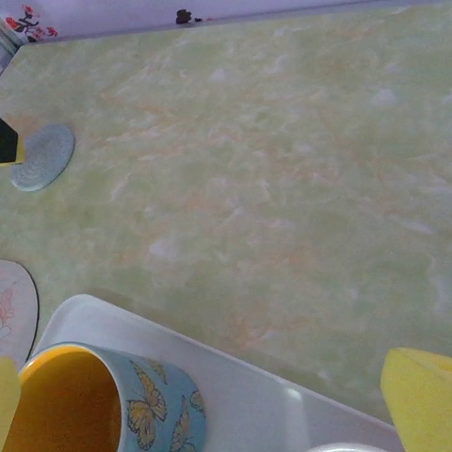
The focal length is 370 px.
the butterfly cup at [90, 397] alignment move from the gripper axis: Left: 8 cm, then down: 15 cm.
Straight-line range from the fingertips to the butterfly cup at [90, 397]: 21 cm.
